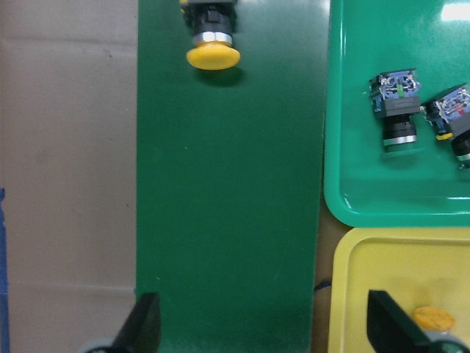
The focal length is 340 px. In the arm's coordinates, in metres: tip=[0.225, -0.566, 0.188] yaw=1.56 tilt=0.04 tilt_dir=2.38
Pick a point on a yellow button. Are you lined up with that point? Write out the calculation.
Yellow button: pixel (213, 55)
Spot straight below the gripper: (248, 238)
Error right in the image ≈ -0.026 m
Error up in the image ≈ 0.140 m
Image right, in the arm's axes = (cos(yaw), sin(yaw)) = (cos(1.56), sin(1.56)) = (0.011, 1.000)
Image up, in the arm's axes = (-sin(yaw), cos(yaw)) = (-1.000, 0.011)
Move = error right · image right + error up · image up = -0.026 · (0.011, 1.000) + 0.140 · (-1.000, 0.011) = (-0.140, -0.024) m
Target = tip + move = (0.225, -0.566) + (-0.140, -0.024) = (0.085, -0.590) m
Length of the move = √((-0.140)² + (-0.024)²) = 0.142 m
Lined up (within 0.02 m)? 0.142 ≥ 0.02, so no
